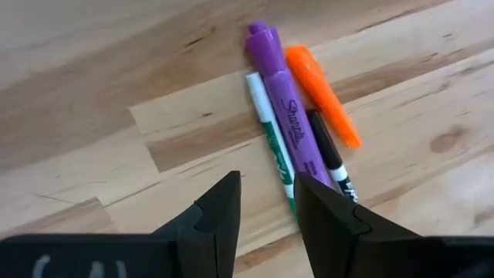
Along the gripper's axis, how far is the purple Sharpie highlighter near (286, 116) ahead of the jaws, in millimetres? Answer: 52 mm.
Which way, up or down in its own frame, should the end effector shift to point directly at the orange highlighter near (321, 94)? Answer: Up.
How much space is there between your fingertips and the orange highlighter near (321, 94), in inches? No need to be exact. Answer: 3 in.
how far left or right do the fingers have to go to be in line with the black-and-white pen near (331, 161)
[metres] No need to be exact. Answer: 0.05 m right.
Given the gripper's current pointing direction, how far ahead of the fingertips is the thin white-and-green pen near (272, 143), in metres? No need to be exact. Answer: 0.06 m.
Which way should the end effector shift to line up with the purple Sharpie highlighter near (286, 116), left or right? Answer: Right.
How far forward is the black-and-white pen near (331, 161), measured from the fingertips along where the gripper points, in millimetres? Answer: 65 mm.
